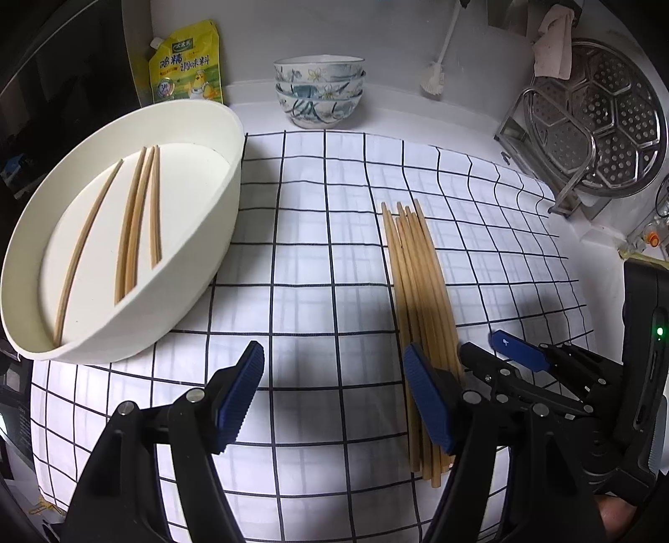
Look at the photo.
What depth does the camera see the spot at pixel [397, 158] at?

10.9 in

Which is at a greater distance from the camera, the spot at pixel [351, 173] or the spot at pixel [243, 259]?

The spot at pixel [351, 173]

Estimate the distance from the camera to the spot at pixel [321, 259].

8.3 in

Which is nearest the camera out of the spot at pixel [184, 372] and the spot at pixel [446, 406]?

The spot at pixel [446, 406]

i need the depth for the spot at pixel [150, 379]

5.7 in

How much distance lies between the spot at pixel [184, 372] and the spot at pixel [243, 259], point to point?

4.0 in

